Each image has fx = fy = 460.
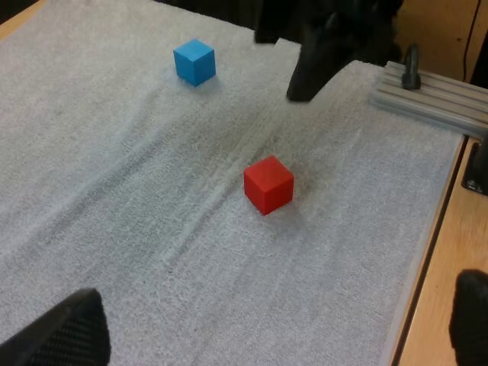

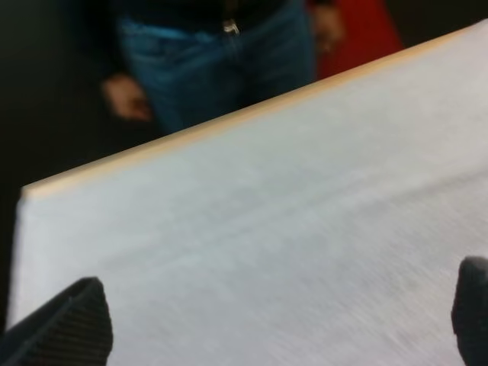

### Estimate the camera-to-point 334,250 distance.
About 562 millimeters.

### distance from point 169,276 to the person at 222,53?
About 447 millimeters.

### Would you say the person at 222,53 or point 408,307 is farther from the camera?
The person at 222,53.

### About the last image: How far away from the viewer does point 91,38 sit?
About 887 millimeters.

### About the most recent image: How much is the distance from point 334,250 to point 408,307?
About 115 millimeters.

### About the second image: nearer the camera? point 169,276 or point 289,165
Point 169,276.

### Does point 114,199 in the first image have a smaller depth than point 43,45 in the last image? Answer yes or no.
Yes.

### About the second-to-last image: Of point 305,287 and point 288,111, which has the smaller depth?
Point 305,287.

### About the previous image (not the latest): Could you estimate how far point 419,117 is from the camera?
About 609 millimeters.

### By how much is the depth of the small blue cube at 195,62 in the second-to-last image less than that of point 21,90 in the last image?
537 millimeters.

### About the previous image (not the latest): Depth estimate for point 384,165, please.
About 555 millimeters.

